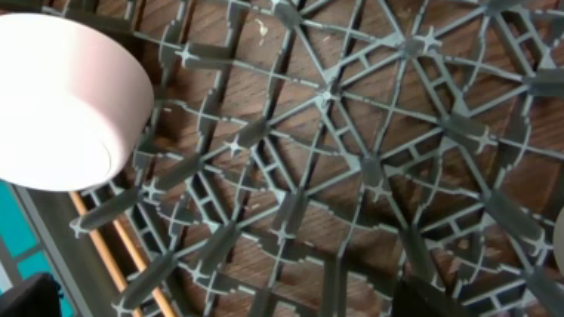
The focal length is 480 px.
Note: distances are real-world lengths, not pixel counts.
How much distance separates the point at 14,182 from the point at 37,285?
0.23 metres

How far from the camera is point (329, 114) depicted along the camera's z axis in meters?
0.32

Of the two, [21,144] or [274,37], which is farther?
[274,37]

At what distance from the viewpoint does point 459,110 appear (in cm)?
30.2

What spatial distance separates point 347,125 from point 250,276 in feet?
0.42

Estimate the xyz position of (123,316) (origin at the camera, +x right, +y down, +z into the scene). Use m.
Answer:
(-0.114, 0.113, 0.342)

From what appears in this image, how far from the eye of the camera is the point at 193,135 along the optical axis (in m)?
0.34

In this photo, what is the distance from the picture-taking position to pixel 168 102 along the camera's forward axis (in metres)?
0.34

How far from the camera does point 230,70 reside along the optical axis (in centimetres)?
32.6

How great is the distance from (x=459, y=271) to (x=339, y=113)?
123 millimetres

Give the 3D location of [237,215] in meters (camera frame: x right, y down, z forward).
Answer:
(-0.032, 0.039, 0.337)

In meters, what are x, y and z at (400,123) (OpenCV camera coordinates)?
(0.074, -0.022, 0.314)

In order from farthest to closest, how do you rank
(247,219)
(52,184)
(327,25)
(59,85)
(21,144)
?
(247,219), (327,25), (52,184), (21,144), (59,85)

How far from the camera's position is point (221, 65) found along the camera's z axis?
0.31 m

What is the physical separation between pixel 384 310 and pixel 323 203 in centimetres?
8.3

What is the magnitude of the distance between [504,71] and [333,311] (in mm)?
169

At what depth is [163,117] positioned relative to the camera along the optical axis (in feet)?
1.11

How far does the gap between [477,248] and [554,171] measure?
0.213 feet

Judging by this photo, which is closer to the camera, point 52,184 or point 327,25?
point 52,184

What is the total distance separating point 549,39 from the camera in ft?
0.95

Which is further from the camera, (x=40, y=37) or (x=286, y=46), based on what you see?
(x=286, y=46)

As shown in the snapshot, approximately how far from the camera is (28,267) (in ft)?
1.09

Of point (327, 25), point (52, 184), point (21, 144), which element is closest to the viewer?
point (21, 144)
